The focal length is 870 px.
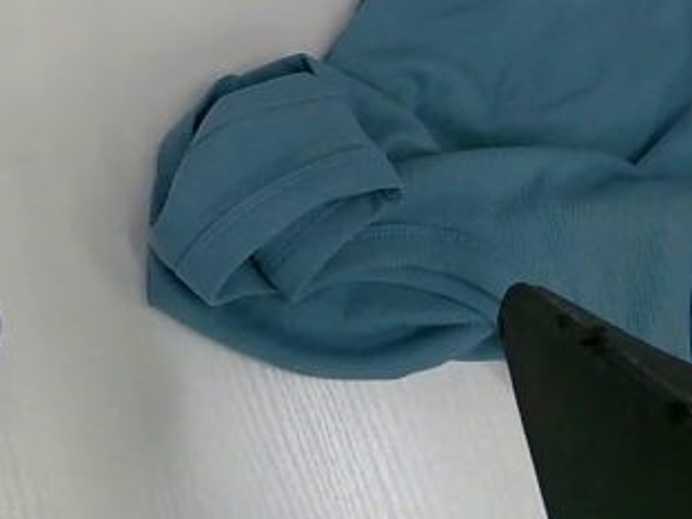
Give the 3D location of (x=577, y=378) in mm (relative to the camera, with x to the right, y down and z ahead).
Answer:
(31, 16, 121)

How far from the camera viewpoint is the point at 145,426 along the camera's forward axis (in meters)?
0.37

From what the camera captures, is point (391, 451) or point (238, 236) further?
point (391, 451)

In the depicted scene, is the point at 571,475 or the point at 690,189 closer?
the point at 571,475

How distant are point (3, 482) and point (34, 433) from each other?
23mm

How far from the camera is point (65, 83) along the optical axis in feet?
1.24

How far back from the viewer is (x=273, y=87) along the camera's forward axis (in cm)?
36.3

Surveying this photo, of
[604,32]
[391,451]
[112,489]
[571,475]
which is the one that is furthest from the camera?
[604,32]

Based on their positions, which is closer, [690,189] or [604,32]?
[690,189]

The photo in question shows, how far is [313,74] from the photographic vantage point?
1.256 feet

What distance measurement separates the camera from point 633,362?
0.359ft

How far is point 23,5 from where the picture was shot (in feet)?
1.24

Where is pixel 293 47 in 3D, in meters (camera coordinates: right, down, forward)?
(-0.025, -0.101, 0.406)

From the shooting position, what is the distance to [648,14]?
447 mm

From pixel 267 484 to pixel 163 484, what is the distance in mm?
44

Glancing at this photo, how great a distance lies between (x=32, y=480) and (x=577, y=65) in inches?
12.43

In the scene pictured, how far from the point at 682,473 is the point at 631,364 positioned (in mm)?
18

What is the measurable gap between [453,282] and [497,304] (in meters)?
0.02

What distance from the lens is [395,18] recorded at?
1.348ft

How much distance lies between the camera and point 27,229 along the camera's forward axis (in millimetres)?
366

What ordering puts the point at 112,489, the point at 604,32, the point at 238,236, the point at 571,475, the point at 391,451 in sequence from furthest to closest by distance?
1. the point at 604,32
2. the point at 391,451
3. the point at 112,489
4. the point at 238,236
5. the point at 571,475

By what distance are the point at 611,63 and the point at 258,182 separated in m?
0.20

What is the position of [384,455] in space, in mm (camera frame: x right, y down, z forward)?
(16, 86, 390)
